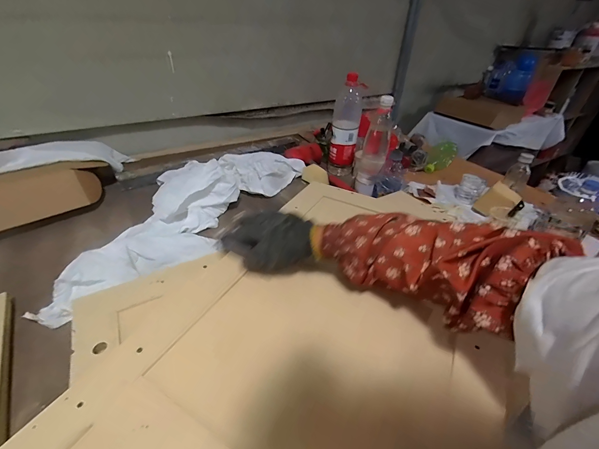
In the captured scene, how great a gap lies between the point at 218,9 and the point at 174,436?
1.629m

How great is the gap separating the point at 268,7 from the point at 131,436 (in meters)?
1.527

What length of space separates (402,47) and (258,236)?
4.495ft

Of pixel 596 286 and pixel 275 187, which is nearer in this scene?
pixel 596 286

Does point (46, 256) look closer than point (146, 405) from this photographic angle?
No

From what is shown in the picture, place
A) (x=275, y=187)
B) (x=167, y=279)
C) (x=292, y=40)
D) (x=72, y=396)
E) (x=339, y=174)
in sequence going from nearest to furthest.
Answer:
1. (x=72, y=396)
2. (x=167, y=279)
3. (x=275, y=187)
4. (x=339, y=174)
5. (x=292, y=40)

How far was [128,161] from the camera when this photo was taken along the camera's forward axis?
982 millimetres

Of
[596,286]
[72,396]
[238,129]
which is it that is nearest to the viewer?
[596,286]

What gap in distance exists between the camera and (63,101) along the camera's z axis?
958 millimetres

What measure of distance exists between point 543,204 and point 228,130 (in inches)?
45.64

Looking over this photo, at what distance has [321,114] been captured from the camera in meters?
1.328

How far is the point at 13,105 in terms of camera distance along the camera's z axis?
913 mm

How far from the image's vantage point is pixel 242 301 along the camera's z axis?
0.367 metres

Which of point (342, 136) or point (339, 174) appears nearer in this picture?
point (342, 136)

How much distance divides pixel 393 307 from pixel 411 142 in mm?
873

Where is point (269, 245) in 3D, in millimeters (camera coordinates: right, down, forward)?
(-41, 28, 380)

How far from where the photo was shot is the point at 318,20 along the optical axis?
1.193 metres

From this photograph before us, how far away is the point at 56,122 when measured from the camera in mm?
970

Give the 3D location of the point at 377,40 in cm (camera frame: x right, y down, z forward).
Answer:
(33.2, -78.5, 117.9)

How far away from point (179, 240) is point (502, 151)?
1.638 meters

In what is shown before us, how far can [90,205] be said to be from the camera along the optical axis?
0.719 metres

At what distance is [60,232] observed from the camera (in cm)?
63.7

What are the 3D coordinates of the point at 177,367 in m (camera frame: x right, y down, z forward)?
(-0.132, 0.154, 0.299)
